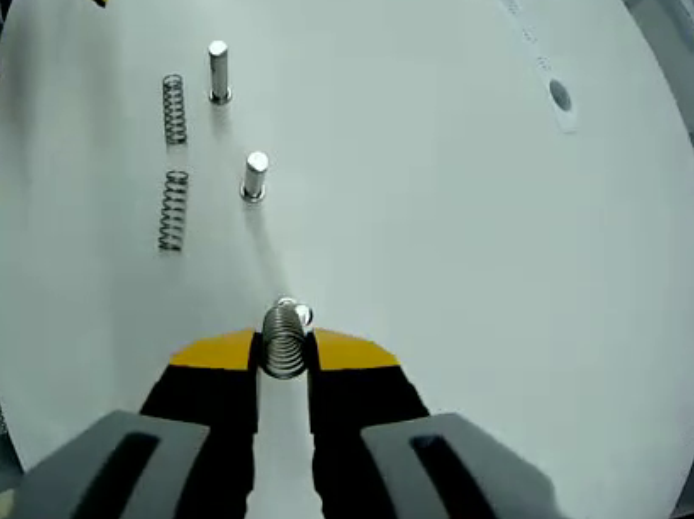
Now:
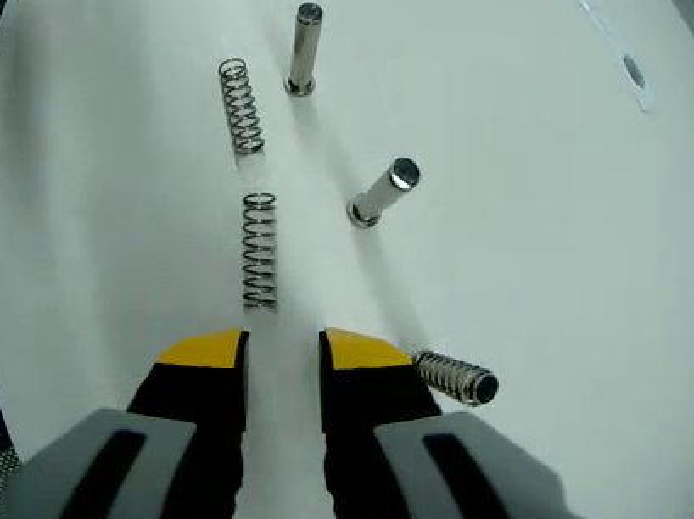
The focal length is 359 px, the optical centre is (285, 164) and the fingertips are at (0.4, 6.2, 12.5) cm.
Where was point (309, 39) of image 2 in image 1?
[220, 67]
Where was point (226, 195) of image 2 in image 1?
[157, 172]
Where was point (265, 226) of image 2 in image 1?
[179, 194]
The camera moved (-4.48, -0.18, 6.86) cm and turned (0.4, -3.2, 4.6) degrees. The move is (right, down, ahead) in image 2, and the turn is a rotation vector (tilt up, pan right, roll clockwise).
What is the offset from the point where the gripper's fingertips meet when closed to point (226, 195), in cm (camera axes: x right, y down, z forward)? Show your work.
In image 1: (157, 172)
Lens distortion: too large to triangulate
Estimated depth ≈ 17.1 cm
Right of the camera = (x − centre x) × depth / focal length = (226 − 285) × 17.1 / 359 = -2.8 cm
Down from the camera = (y − centre y) × depth / focal length = (195 − 164) × 17.1 / 359 = 1.5 cm
Offset = (right, down, depth) − fingertips = (-2.8, 1.5, 17.1) − (0.4, 6.2, 12.5) = (-3.2, -4.7, 4.6) cm
Is that point where the fingertips would close? no
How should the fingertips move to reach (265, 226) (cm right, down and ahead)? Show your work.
In image 1: (179, 194)
Lens distortion: small
With the camera's turn undone = (179, 194) rotated by (-0.4, 3.2, -4.6) degrees = (203, 204)
Disparity in x = 203 − 265 = -62 px
Pixels from centre = 203 − 285 = -82 px
Depth = (focal length × move right − pixels from centre × move ahead) / disparity = (359 × (-4.48) − (-82) × 6.86) / (-62) = (-1608.32 − (-562.52)) / (-62) = -1045.8 / (-62) = 16.9 cm
Right of the camera = (x − centre x) × depth / focal length = (265 − 285) × 16.9 / 359 = -0.9 cm
Down from the camera = (y − centre y) × depth / focal length = (226 − 164) × 16.9 / 359 = 2.9 cm
Offset = (right, down, depth) − fingertips = (-0.9, 2.9, 16.9) − (0.4, 6.2, 12.5) = (-1.3, -3.3, 4.4) cm
Is that point where the fingertips would close? no
